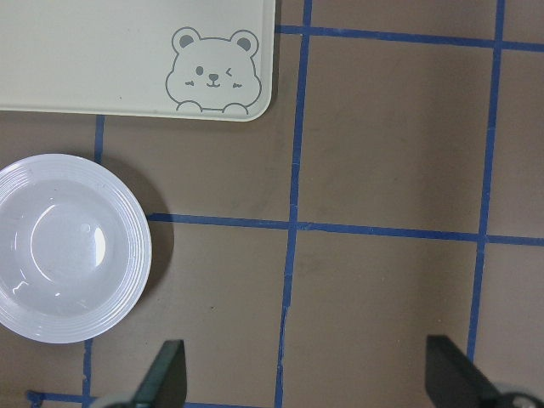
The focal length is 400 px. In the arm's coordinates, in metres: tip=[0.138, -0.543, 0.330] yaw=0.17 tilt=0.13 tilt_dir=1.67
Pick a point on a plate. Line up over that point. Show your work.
Plate: pixel (76, 238)
Going straight down, the gripper lands at: (282, 255)
Gap right in the image ≈ -0.253 m
Gap up in the image ≈ 0.028 m
Image right, in the arm's axes = (cos(yaw), sin(yaw)) = (cos(0.17), sin(0.17)) = (0.986, 0.169)
Image up, in the arm's axes = (-sin(yaw), cos(yaw)) = (-0.169, 0.986)
Move = gap right · image right + gap up · image up = -0.253 · (0.986, 0.169) + 0.028 · (-0.169, 0.986) = (-0.254, -0.015) m
New position = tip + move = (0.138, -0.543) + (-0.254, -0.015) = (-0.116, -0.558) m
Length of the move = √((-0.254)² + (-0.015)²) = 0.254 m
Lined up before the move (within 0.02 m)? 0.254 ≥ 0.02, so no
